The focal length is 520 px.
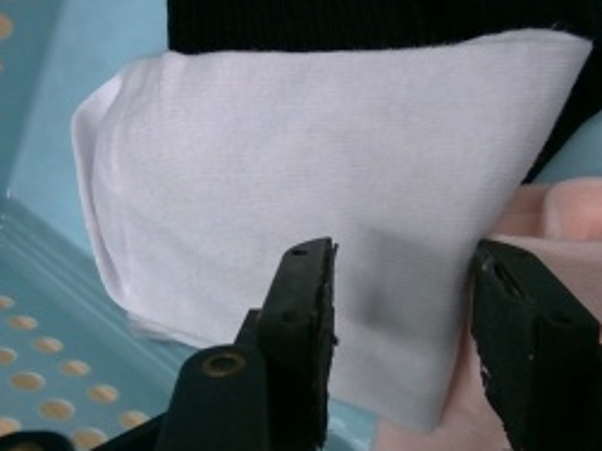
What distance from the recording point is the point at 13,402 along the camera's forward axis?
6.04 inches

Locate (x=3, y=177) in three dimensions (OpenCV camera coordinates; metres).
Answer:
(-0.119, -0.019, 0.224)

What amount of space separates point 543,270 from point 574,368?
0.052ft

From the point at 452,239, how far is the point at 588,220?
3.4cm

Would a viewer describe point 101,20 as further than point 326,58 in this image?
Yes

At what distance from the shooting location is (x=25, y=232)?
0.732 feet

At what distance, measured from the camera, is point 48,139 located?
21.7 centimetres

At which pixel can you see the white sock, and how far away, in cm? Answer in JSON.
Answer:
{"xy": [333, 187], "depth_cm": 11.3}

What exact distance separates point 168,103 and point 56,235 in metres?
0.106

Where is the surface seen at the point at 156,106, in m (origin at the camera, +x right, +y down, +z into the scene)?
(-0.036, -0.030, 0.138)

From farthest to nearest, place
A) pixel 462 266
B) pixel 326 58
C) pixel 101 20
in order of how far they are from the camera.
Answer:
pixel 101 20 → pixel 326 58 → pixel 462 266

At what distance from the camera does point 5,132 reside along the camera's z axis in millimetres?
218

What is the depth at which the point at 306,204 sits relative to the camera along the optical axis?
0.118 metres

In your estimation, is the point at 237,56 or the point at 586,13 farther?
the point at 237,56

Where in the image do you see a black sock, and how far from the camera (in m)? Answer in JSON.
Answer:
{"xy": [381, 3], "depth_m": 0.122}

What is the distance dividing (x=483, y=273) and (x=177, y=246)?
0.092 meters

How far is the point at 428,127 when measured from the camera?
0.100 metres

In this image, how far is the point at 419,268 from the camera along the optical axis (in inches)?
3.97

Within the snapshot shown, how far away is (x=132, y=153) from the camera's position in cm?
14.7
